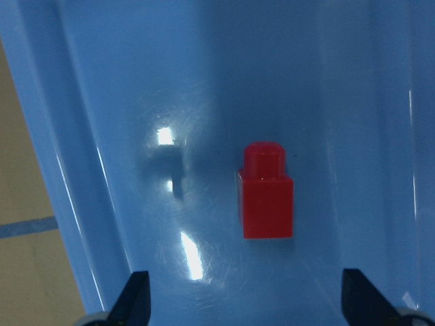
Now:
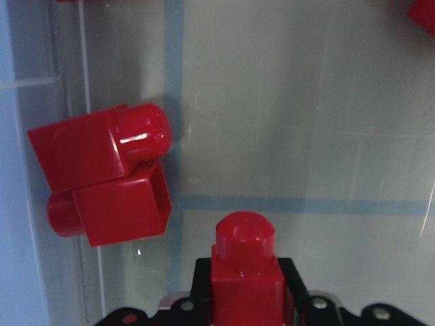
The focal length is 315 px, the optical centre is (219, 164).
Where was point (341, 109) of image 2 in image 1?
out of view
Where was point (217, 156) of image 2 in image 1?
out of view
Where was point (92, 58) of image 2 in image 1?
out of view
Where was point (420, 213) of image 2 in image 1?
out of view
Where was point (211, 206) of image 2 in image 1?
out of view
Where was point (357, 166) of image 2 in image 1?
out of view
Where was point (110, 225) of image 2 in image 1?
out of view
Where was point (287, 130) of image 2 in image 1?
out of view
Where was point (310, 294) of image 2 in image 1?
on the gripper
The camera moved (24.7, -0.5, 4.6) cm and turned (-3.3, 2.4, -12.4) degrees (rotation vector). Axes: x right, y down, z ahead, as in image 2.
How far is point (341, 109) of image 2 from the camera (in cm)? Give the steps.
Match in image 1: out of view, so can't triangulate
Depth ≈ 17.8 cm
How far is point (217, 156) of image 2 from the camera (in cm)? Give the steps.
Match in image 1: out of view, so can't triangulate
Depth ≈ 18.3 cm
